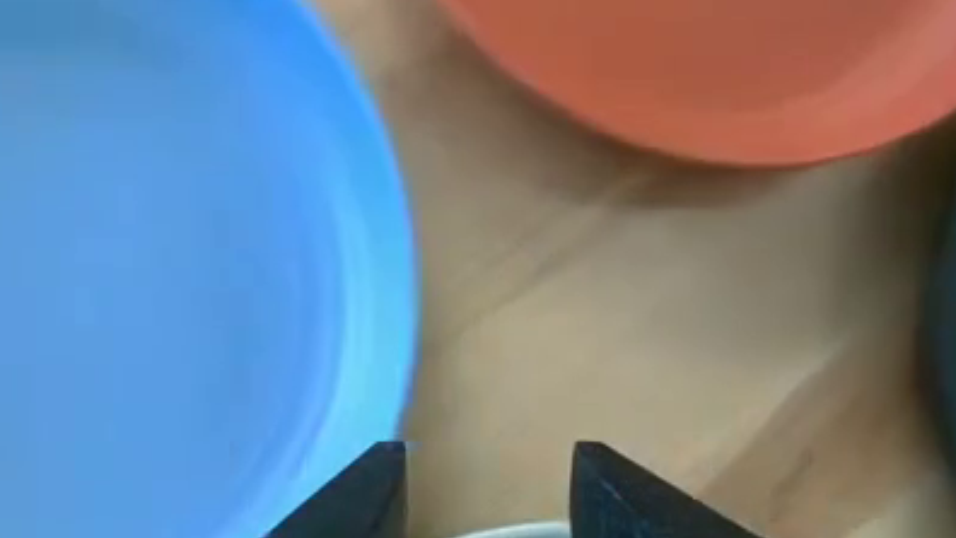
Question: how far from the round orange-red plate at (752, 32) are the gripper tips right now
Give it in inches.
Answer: 6 inches.

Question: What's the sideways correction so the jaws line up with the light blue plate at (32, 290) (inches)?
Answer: 4 inches to the left.

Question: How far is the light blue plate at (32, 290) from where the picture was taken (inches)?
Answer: 8 inches.

